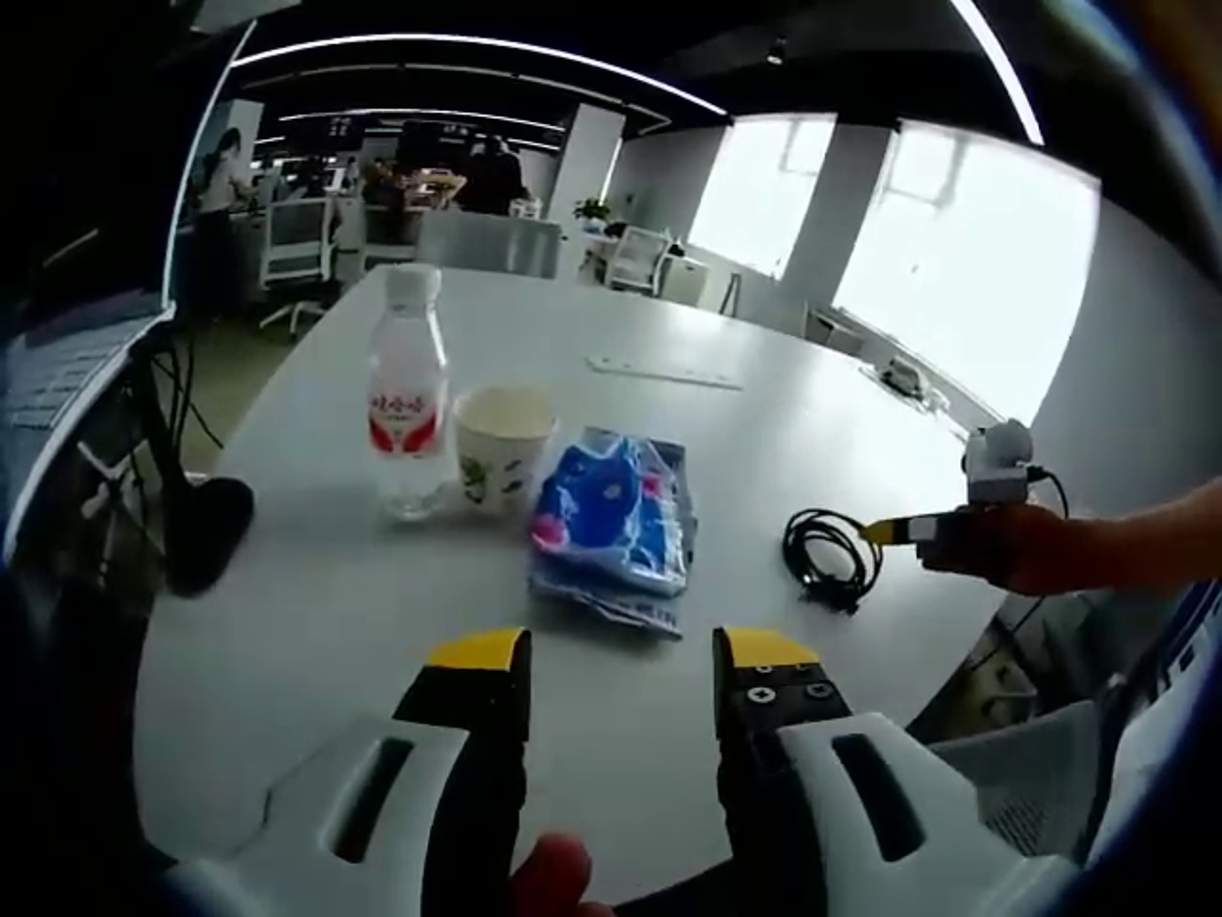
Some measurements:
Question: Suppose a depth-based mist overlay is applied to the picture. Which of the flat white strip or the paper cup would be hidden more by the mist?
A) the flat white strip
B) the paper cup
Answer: A

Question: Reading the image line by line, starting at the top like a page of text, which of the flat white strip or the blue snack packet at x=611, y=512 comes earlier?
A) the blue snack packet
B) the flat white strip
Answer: B

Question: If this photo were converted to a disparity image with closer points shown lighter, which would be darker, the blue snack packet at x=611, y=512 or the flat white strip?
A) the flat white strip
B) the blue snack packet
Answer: A

